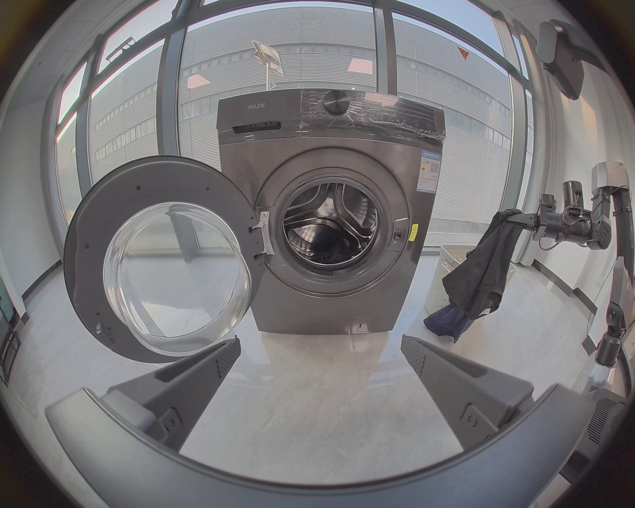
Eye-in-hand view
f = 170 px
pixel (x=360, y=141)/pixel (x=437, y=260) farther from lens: pixel (x=437, y=260)
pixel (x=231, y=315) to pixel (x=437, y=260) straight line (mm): 1545
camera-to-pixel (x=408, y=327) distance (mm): 722
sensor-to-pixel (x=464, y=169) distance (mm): 1060
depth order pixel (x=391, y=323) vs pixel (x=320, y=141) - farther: pixel (x=391, y=323)
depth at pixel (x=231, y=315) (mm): 336
